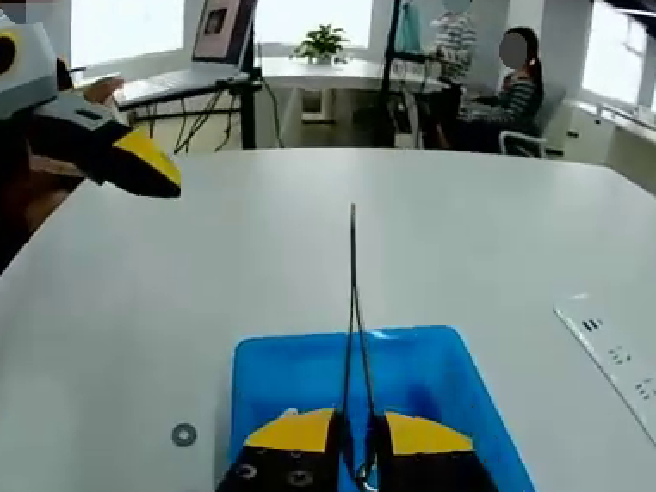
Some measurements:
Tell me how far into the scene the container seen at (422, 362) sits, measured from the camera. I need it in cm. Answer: around 19.7 centimeters
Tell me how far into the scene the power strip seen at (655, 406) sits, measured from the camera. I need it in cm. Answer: around 17.2 centimeters
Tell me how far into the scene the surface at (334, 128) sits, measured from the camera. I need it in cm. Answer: around 298.1 centimeters
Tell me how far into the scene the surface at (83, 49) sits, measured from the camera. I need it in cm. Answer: around 327.9 centimeters
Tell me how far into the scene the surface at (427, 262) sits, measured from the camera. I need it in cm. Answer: around 33.9 centimeters
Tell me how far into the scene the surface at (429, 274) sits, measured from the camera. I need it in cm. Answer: around 32.2 centimeters
